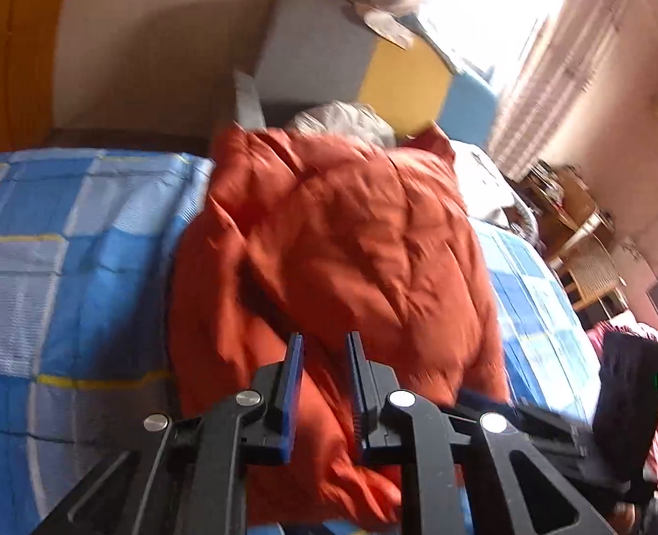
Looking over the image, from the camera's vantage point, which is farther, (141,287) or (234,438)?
(141,287)

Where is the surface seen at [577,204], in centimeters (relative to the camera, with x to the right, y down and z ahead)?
(187.5, -47.5, 167.4)

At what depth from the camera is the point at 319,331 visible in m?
0.16

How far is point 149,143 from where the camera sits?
105.5 centimetres

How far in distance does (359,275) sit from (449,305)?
0.194 ft

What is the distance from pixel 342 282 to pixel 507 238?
2.440ft

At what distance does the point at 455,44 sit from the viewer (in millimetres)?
1117

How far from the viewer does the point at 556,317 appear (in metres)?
0.57

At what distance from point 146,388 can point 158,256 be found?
131mm

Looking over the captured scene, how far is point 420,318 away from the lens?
164mm

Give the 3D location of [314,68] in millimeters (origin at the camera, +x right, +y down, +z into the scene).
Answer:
(-44, -661, 850)

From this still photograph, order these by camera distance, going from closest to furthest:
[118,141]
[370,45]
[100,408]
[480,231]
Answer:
[100,408], [480,231], [370,45], [118,141]

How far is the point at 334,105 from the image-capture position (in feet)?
2.60

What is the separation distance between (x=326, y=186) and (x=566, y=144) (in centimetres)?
261.0

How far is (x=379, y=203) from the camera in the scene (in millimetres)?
183

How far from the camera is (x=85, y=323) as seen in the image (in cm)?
19.3

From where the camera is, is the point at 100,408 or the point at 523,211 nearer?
the point at 100,408

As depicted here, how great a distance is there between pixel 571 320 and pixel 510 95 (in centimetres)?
116.6

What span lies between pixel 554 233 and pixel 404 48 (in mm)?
1625

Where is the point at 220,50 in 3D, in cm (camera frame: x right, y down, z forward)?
(-43.5, -88.1, 93.6)

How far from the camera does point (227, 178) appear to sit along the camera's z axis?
0.18m

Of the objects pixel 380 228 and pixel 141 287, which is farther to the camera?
pixel 141 287

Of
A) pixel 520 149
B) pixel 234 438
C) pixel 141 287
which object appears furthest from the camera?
pixel 520 149
